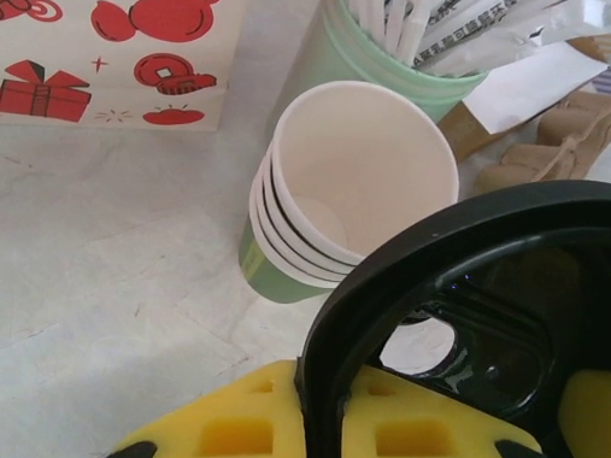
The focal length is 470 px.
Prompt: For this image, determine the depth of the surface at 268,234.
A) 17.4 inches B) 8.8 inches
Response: B) 8.8 inches

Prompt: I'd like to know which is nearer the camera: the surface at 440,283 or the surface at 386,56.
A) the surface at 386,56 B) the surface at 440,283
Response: B) the surface at 440,283

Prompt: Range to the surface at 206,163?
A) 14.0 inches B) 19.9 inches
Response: A) 14.0 inches

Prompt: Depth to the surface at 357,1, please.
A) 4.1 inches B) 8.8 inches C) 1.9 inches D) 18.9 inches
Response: B) 8.8 inches

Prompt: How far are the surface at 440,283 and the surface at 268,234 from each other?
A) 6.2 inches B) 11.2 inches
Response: A) 6.2 inches

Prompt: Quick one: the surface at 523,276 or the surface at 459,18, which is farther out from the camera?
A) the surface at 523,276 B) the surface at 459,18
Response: B) the surface at 459,18

